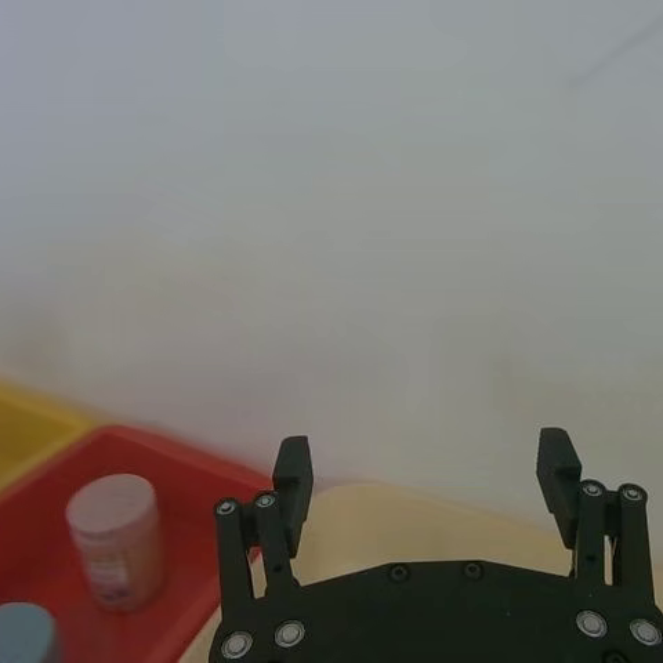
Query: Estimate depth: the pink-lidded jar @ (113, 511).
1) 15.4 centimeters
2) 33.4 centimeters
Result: 2) 33.4 centimeters
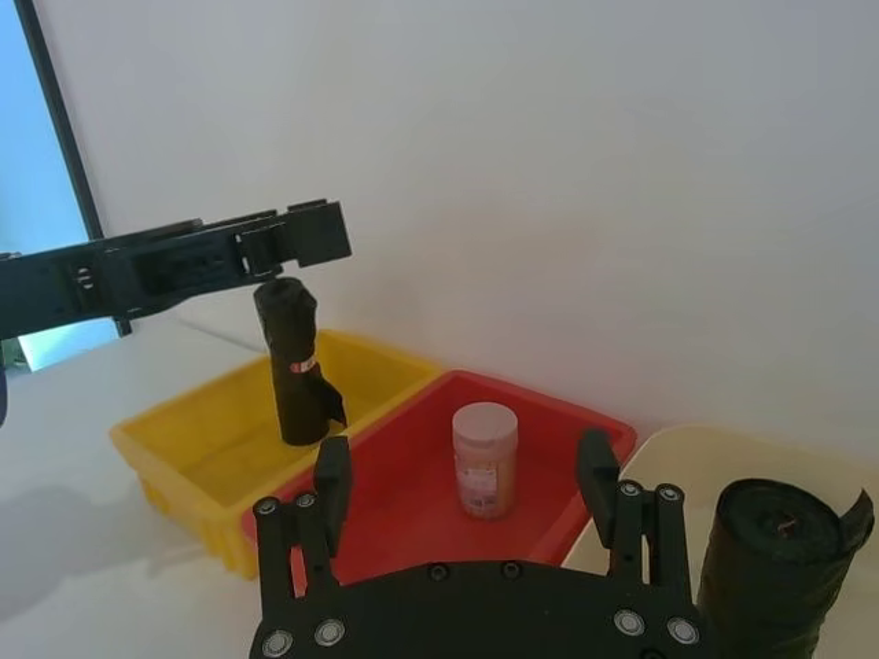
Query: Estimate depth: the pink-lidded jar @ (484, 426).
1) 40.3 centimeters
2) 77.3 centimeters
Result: 1) 40.3 centimeters
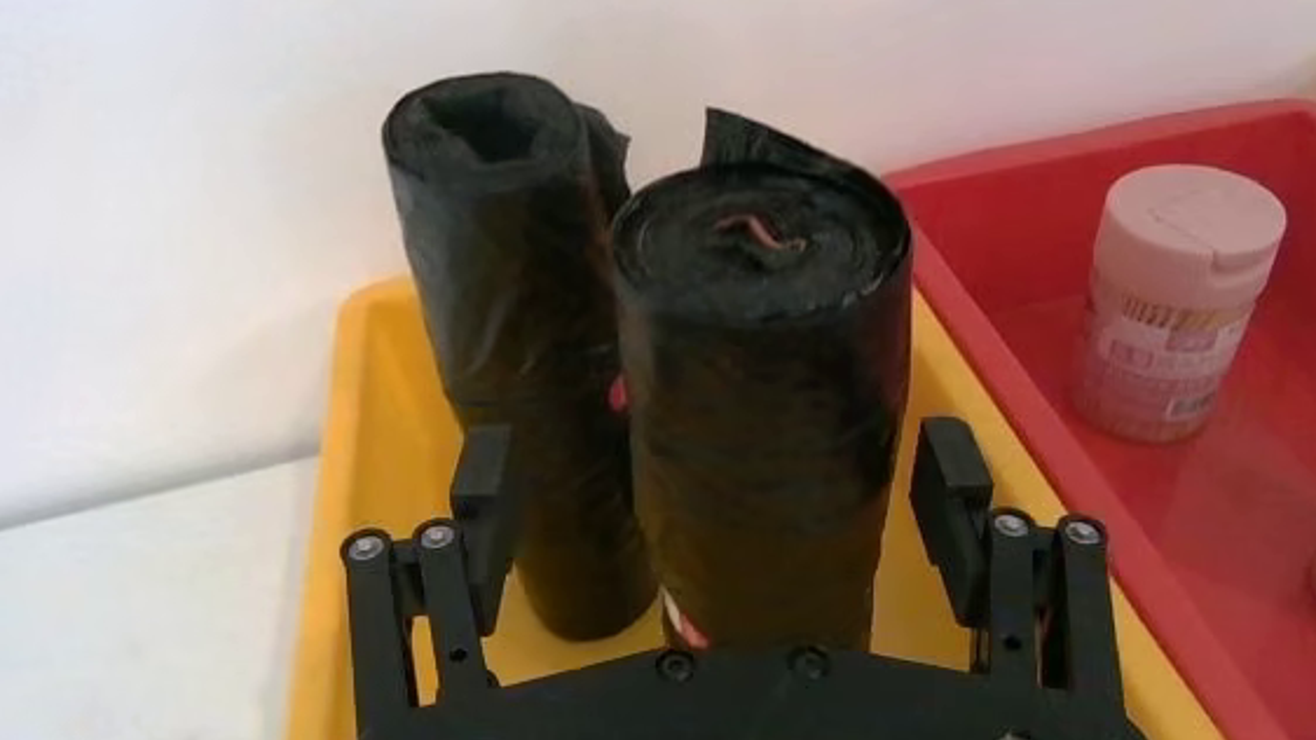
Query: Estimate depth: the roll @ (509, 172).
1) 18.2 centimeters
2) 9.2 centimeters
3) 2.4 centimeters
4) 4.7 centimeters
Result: 1) 18.2 centimeters
